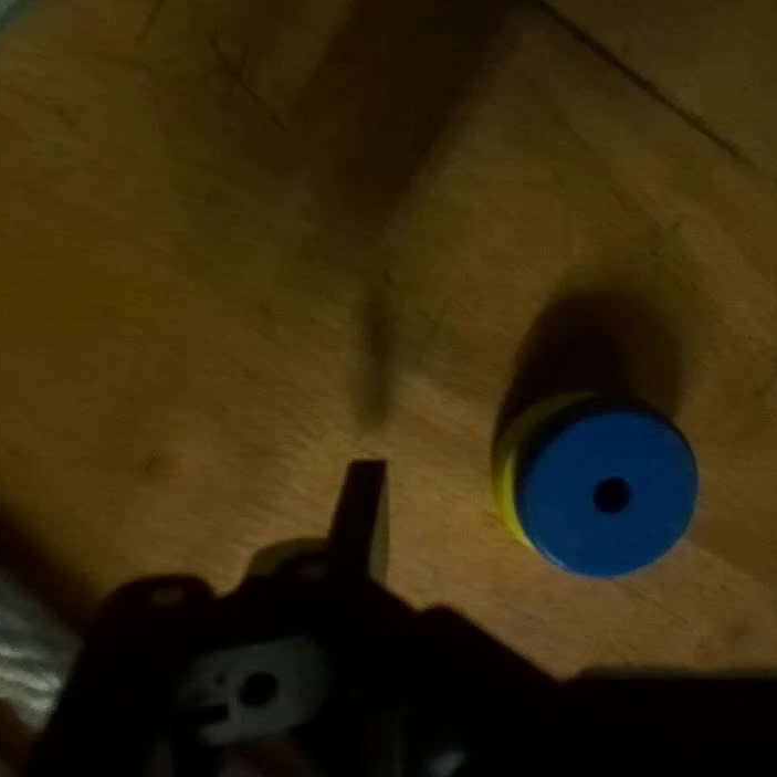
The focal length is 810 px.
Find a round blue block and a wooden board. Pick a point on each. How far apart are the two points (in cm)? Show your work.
Round blue block: pixel (607, 476), depth ≈ 15.4 cm
Wooden board: pixel (165, 275), depth ≈ 15.9 cm
Difference across the image ≈ 9.4 cm
Depth difference = 15.9 − 15.4 = 0.5 cm
Total distance = √(difference across the image² + depth difference²) = √(9.4² + 0.5²) = 9.4 cm
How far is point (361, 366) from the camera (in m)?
0.168
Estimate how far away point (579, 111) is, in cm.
15.8
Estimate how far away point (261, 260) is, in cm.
16.0
